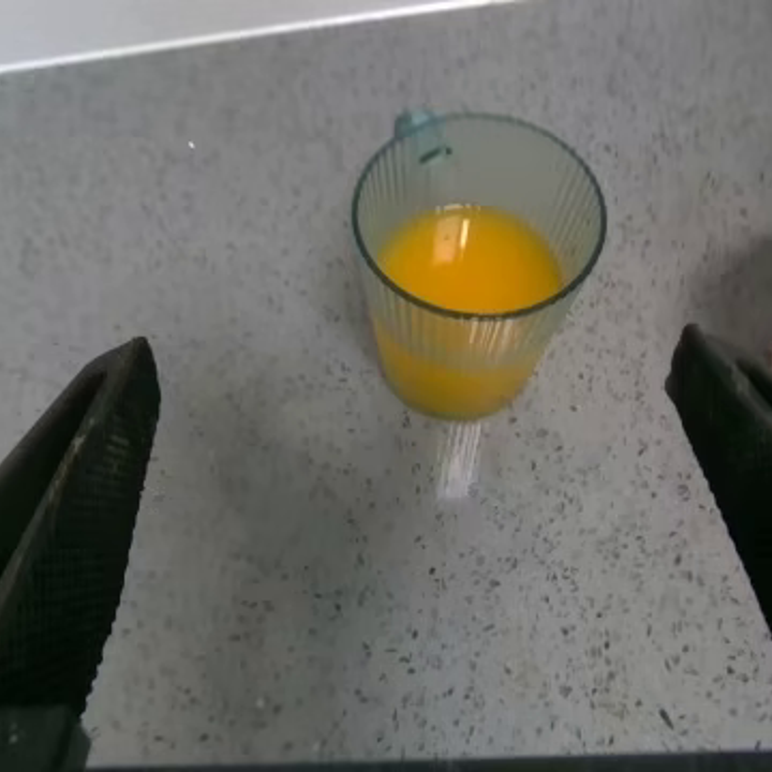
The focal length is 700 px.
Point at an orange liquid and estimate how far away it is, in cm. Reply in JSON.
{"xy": [466, 258], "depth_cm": 27.1}
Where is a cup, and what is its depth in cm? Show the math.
Pixel: (470, 159)
Edge pixels: (354, 199), (564, 316)
Size in pixels = sqrt((564 - 354)**2 + (316 - 199)**2) = 240 px
Physical size ~ 8.1 cm
Distance = focal length * physical size / size in pixels = 700 * 8.1 / 240 = 23.6 cm
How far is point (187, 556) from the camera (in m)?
0.295
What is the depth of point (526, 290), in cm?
26.2
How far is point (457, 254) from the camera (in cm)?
27.1
